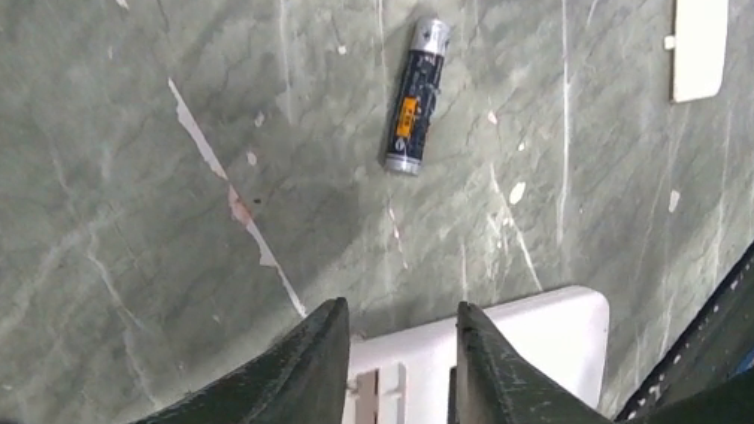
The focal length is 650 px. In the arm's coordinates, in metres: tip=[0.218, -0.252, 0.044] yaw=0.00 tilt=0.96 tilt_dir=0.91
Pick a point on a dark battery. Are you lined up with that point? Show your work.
Dark battery: at (427, 51)
Where the gripper would land if lowered vertically: (324, 285)
Offset right in the picture ≈ 0.025 m
Offset up in the picture ≈ 0.062 m
Picture right, in the arm's axes = (cos(yaw), sin(yaw)) = (cos(0.00), sin(0.00)) = (1.000, 0.000)
Picture up, in the arm's axes = (-sin(yaw), cos(yaw)) = (0.000, 1.000)
Move = offset right × picture right + offset up × picture up = 0.025 × (1.000, 0.000) + 0.062 × (0.000, 1.000) = (0.025, 0.062) m
Target = tip + move = (0.218, -0.252) + (0.025, 0.062) = (0.243, -0.190) m
Distance to move = √(0.025² + 0.062²) = 0.067 m
Lined up (within 0.02 m)? 0.067 ≥ 0.02, so no
